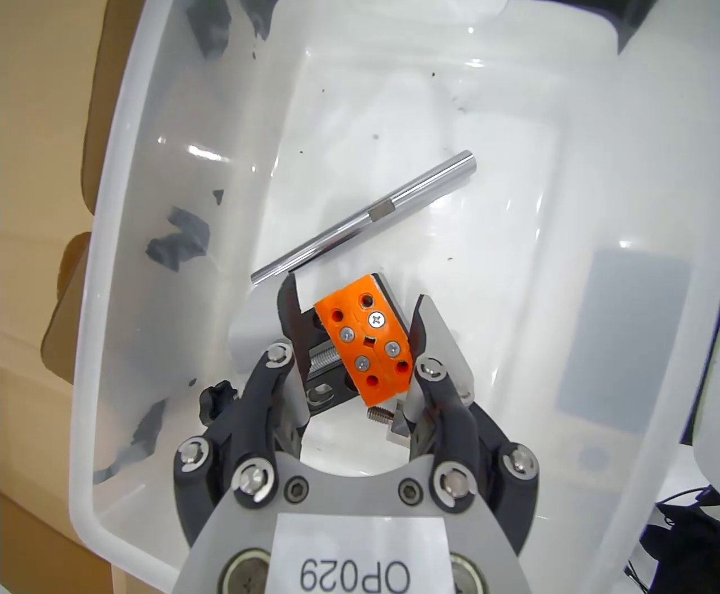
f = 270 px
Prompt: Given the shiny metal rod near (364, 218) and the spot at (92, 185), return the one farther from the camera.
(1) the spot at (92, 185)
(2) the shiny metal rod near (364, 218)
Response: 2

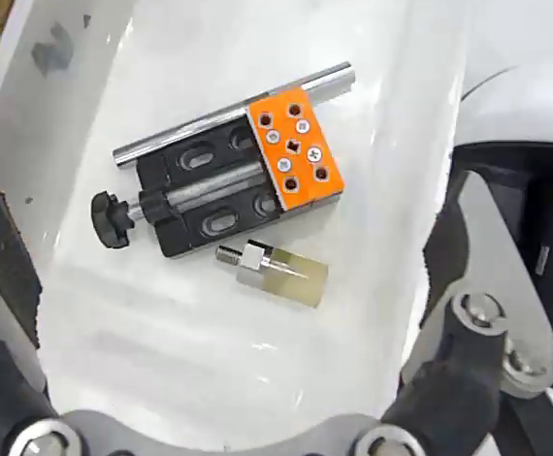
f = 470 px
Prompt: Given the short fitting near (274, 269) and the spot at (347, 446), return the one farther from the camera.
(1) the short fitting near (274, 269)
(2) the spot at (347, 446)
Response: 1

